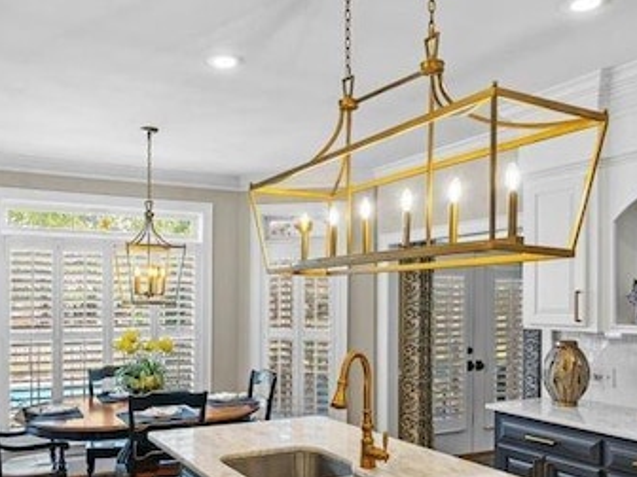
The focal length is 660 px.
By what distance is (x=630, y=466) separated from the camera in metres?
3.06

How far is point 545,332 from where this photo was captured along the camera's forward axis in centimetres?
422

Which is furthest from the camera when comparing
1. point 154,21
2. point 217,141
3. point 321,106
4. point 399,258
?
point 217,141

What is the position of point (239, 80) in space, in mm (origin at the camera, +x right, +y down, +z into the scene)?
(-434, -844, 3634)

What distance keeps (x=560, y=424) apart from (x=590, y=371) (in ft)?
2.16

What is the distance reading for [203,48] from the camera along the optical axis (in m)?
3.16

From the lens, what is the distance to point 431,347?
6.03m

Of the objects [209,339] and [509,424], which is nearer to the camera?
[509,424]

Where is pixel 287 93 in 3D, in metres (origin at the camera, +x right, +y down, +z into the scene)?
(-0.19, -0.82, 3.90)

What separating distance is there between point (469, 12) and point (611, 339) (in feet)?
7.01

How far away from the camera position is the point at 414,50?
3.29m

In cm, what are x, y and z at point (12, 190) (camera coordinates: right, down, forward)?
(-252, -40, 530)

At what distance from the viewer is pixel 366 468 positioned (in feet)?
7.53

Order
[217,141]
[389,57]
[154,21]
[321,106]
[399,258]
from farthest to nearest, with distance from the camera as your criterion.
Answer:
[217,141], [321,106], [389,57], [154,21], [399,258]

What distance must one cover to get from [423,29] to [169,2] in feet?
3.64

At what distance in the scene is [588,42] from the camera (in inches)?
128

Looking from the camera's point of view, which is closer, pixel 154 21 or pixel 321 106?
pixel 154 21

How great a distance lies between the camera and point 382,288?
5.83 meters

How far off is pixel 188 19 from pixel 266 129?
6.09 ft

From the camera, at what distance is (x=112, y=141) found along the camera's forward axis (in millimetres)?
4843

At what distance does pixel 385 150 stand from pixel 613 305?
2.33m

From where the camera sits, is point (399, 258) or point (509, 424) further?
point (509, 424)

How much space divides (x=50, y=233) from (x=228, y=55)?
3.02 meters
